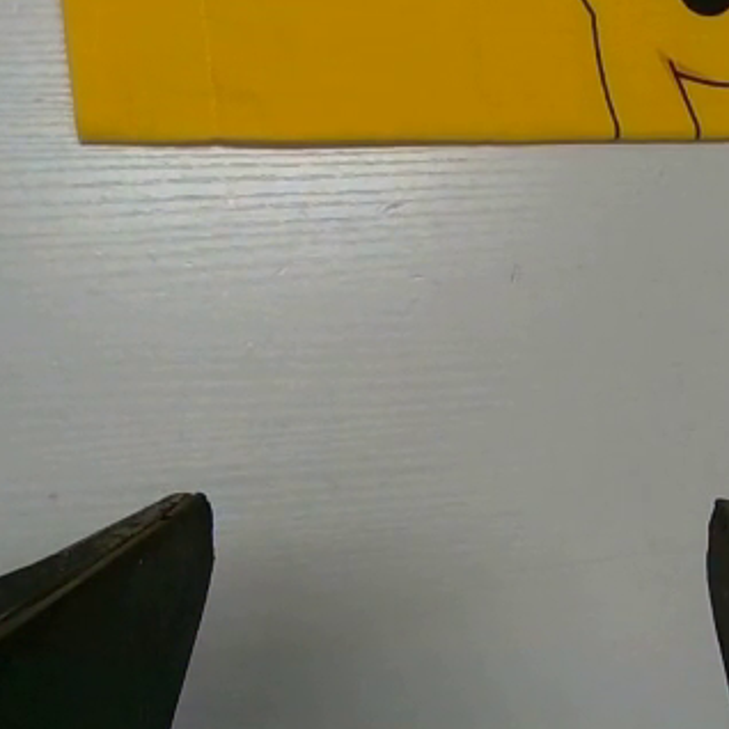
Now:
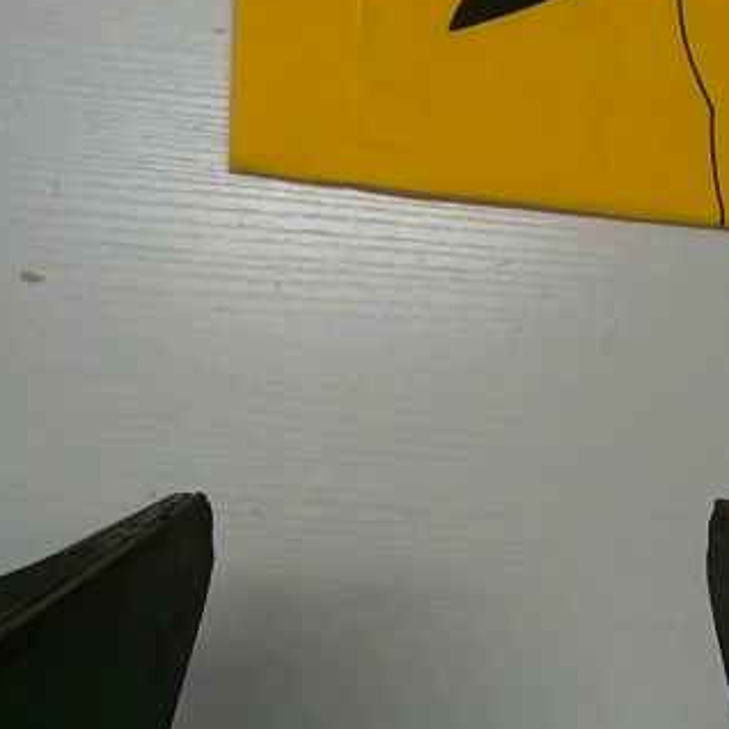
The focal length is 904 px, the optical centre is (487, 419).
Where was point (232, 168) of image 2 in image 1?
[83, 139]
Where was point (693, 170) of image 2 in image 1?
[581, 83]
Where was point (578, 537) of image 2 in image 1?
[508, 480]
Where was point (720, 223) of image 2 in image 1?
[616, 136]
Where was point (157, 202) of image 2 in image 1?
[6, 187]
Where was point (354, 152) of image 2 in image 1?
[214, 106]
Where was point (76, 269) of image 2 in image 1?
out of view
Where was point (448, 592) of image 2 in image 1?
[380, 554]
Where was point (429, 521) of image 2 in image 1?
[350, 484]
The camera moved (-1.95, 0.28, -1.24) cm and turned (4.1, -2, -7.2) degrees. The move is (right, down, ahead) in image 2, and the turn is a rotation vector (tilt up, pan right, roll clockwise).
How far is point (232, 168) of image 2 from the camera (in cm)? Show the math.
Match in image 1: (83, 139)
Lens distortion: small
With the camera's turn undone = (83, 139) rotated by (-4.1, 2, 7.2) degrees = (161, 167)
Shift in x = 161 - 232 = -71 px
Pixels from centre = 161 - 487 = -326 px
Depth = (focal length × move right - pixels from centre × move ahead) / shift = (904 × (-1.95) - (-326) × (-1.24)) / (-71) = (-1762.8 - 404.24) / (-71) = -2167.04 / (-71) = 30.5 cm
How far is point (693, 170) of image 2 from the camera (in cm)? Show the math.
Match in image 1: (581, 83)
Lens distortion: small
With the camera's turn undone = (581, 83) rotated by (-4.1, 2, 7.2) degrees = (647, 169)
Shift in x = 647 - 693 = -46 px
Pixels from centre = 647 - 487 = 160 px
Depth = (focal length × move right - pixels from centre × move ahead) / shift = (904 × (-1.95) - 160 × (-1.24)) / (-46) = (-1762.8 - (-198.4)) / (-46) = -1564.4 / (-46) = 34.0 cm
